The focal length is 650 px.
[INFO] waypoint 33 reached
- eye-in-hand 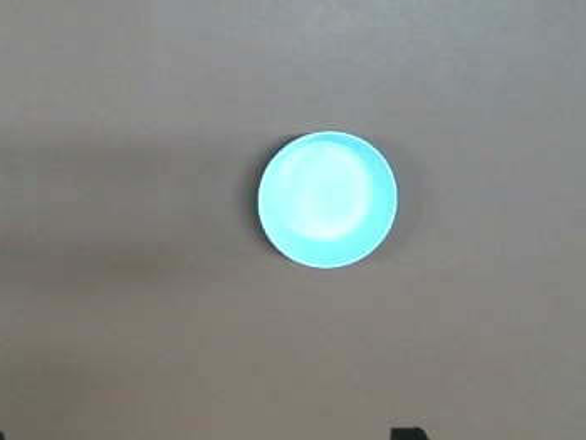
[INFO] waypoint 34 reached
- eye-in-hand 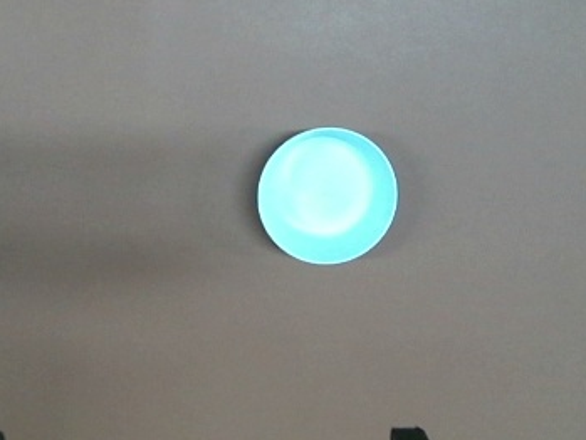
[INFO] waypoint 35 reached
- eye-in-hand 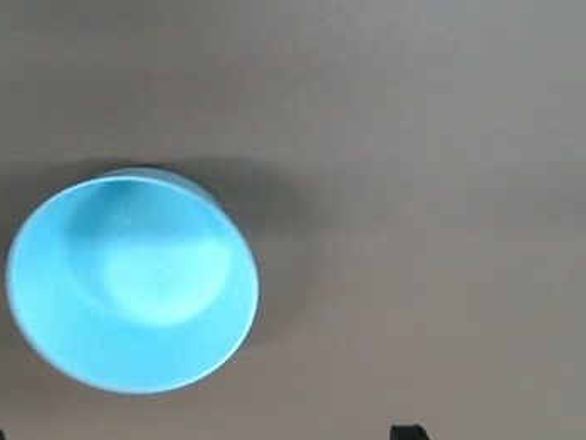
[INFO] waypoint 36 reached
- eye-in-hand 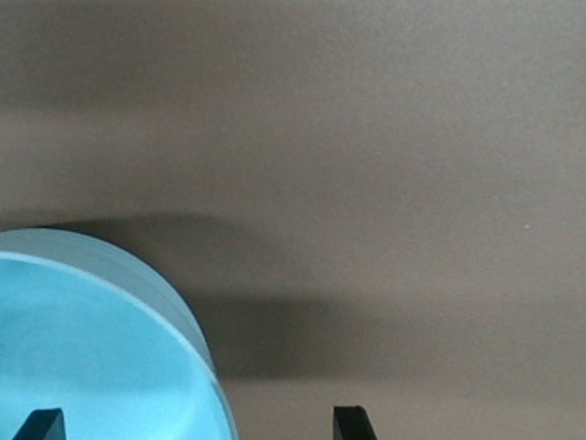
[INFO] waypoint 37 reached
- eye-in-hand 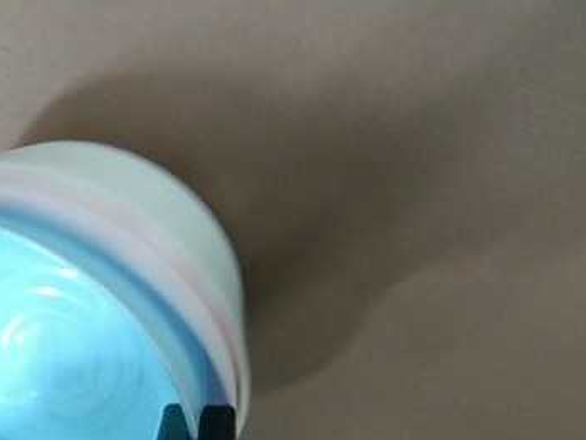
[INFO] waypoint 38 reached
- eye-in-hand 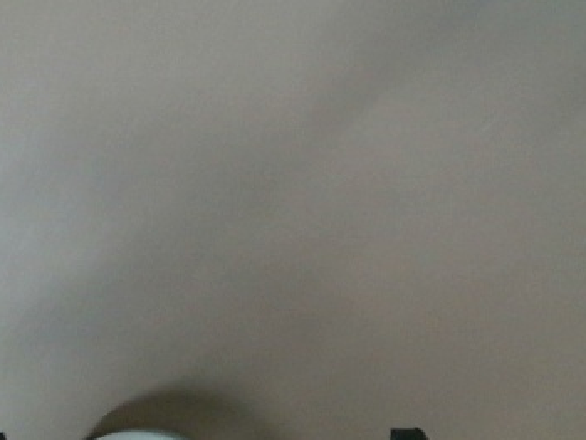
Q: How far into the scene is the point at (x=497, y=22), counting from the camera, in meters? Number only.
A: 0.286
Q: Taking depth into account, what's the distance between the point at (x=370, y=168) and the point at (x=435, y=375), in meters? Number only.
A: 0.117
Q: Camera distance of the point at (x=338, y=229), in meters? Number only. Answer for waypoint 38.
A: 0.318
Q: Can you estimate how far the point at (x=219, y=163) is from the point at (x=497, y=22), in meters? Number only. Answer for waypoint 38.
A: 0.138
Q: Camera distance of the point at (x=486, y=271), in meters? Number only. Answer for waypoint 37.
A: 0.201
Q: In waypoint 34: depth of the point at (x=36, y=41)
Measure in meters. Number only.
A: 0.548
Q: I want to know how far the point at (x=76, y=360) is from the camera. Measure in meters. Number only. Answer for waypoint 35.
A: 0.327
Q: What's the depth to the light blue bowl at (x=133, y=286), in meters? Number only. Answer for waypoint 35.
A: 0.354
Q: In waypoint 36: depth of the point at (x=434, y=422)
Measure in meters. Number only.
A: 0.223
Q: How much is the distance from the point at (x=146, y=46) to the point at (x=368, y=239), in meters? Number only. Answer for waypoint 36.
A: 0.086
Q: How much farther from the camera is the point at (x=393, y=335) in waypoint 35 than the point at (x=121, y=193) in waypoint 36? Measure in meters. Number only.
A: 0.189
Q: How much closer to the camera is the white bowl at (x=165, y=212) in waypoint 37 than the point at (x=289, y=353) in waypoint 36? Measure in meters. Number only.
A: 0.038
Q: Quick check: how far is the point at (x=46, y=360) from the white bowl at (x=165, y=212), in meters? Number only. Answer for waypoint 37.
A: 0.066
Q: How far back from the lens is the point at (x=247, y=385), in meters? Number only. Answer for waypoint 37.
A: 0.173
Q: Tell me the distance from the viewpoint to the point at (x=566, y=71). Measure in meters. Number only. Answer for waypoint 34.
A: 0.583
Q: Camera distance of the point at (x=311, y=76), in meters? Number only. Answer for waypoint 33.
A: 0.573
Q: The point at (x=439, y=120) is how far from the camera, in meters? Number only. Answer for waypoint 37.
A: 0.186
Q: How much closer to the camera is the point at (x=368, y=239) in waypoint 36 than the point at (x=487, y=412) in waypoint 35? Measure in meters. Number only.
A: 0.208
